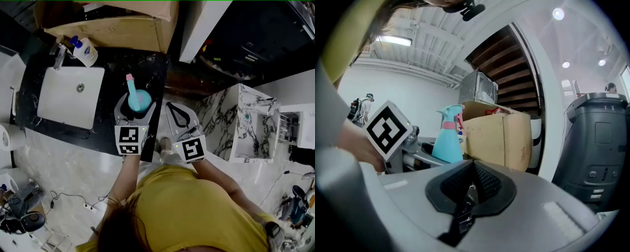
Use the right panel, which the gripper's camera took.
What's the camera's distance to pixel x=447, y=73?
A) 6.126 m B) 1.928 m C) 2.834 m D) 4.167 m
B) 1.928 m
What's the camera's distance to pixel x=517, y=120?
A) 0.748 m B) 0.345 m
B) 0.345 m
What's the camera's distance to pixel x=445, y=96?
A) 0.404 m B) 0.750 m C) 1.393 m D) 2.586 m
D) 2.586 m
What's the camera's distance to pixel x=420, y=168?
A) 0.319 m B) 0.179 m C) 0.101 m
C) 0.101 m
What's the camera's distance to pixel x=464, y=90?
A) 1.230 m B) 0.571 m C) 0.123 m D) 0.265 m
A) 1.230 m
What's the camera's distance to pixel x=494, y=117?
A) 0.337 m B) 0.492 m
A) 0.337 m
